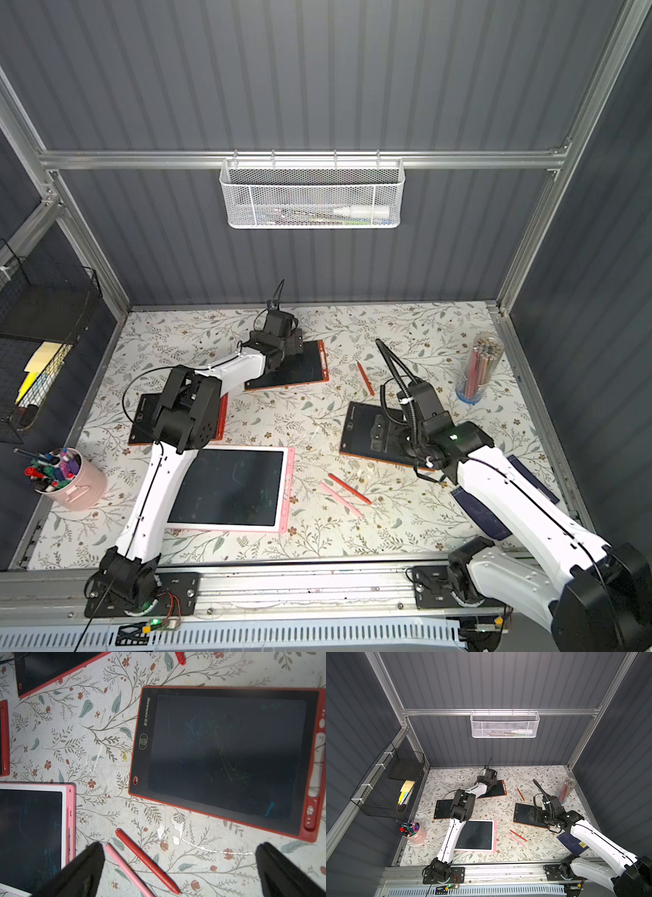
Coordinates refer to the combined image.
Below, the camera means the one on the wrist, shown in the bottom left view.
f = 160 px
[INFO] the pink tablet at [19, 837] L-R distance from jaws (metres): 0.30 to the left
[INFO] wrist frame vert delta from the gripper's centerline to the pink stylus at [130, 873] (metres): 0.15 down
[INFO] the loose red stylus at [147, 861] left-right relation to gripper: left
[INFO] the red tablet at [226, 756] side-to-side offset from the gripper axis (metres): 0.05 to the right
